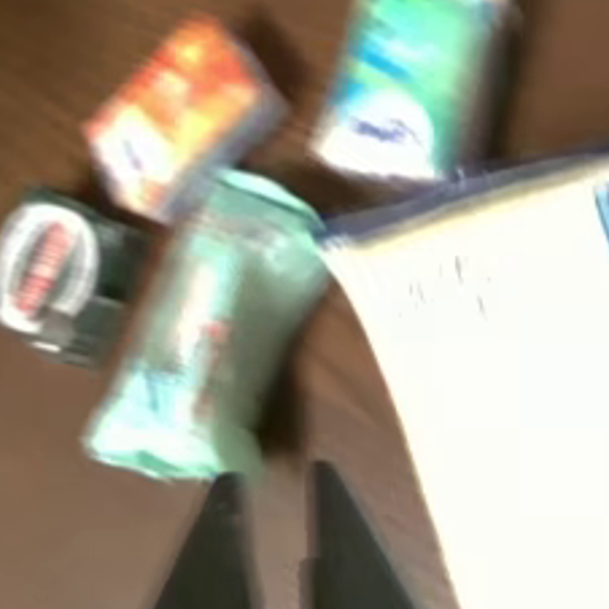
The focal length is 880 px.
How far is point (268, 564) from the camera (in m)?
0.072
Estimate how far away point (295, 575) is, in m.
0.069
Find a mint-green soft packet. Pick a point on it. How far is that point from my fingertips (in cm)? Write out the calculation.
Where the fingertips would meet: at (251, 541), depth: about 9.5 cm
Mint-green soft packet: at (246, 273), depth: about 30.0 cm
Forward = object depth - fingertip depth = 30.0 - 9.5 = 20.5 cm
Right of the fingertips: about -0.2 cm
Down from the fingertips: about -1.6 cm
Straight-line distance = sqrt(forward^2 + right^2 + down^2) = sqrt(20.5^2 + (-0.2)^2 + (-1.6)^2) = 20.6 cm
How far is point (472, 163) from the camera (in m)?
0.298
